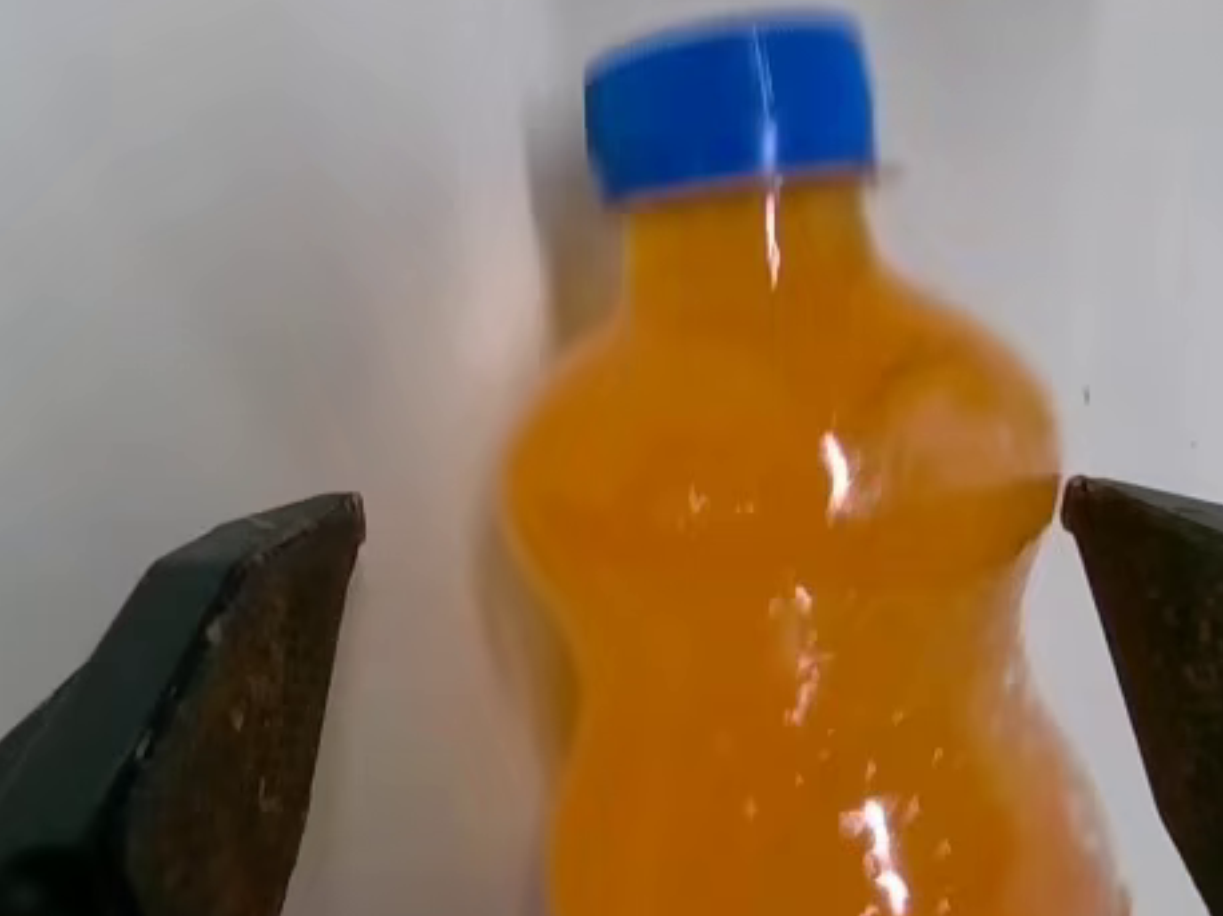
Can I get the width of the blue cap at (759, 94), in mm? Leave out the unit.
16
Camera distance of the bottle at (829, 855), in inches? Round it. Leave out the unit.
3
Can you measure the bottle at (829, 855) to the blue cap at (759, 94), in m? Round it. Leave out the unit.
0.07
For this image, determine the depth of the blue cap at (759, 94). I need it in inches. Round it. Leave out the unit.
4
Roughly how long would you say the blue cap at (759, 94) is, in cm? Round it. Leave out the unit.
3
